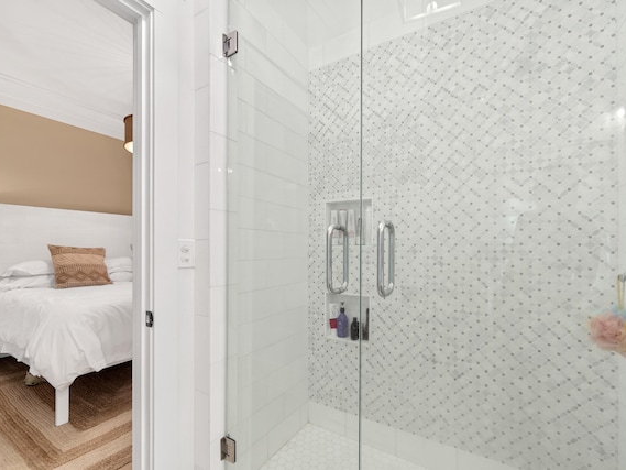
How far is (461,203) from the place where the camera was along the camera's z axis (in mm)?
1343

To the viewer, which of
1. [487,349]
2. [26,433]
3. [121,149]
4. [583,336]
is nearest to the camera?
[583,336]

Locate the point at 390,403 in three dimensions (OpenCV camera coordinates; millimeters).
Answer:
(380, 827, 1513)

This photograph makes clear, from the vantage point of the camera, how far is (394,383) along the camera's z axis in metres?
1.53

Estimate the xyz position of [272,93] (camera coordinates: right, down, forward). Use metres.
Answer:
(-0.18, -0.64, 1.41)

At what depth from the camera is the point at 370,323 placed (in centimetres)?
164

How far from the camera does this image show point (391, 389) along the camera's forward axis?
5.04 ft

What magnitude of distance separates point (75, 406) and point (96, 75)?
115 inches

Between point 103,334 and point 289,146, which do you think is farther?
point 103,334

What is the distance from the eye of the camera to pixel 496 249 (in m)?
1.25

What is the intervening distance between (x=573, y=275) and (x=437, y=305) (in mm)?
526

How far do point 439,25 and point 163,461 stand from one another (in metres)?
2.13

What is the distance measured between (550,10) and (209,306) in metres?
1.73

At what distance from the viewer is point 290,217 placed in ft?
4.86

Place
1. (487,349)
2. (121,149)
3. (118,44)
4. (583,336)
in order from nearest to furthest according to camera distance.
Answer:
(583,336) < (487,349) < (118,44) < (121,149)

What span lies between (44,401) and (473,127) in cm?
324

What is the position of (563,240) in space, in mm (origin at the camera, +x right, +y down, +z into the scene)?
(934, 21, 1126)

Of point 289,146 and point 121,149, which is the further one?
point 121,149

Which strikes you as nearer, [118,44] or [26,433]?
[26,433]

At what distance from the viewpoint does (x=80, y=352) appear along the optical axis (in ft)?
6.64

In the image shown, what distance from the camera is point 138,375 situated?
45.2 inches

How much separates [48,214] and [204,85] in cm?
337

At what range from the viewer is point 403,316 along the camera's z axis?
154 centimetres
